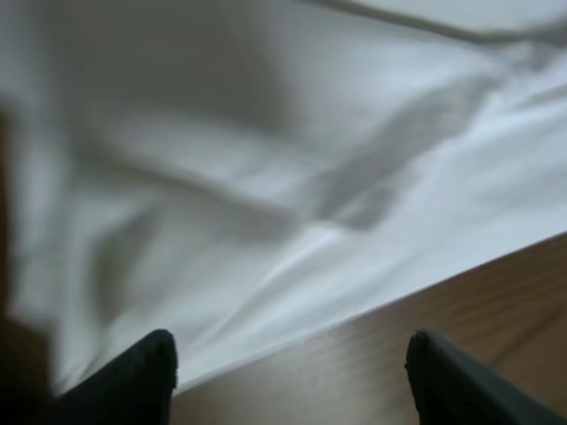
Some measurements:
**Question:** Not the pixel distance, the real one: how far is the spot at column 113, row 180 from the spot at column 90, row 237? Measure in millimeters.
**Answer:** ~26 mm

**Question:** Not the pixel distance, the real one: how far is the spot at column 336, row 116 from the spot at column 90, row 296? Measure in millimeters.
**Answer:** ~130 mm

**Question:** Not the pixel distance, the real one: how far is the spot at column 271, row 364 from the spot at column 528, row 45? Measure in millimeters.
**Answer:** ~195 mm

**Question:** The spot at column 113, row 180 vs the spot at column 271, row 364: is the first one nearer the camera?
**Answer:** yes

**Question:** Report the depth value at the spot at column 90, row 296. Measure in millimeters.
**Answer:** ~163 mm

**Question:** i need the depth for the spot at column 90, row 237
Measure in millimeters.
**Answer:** ~157 mm

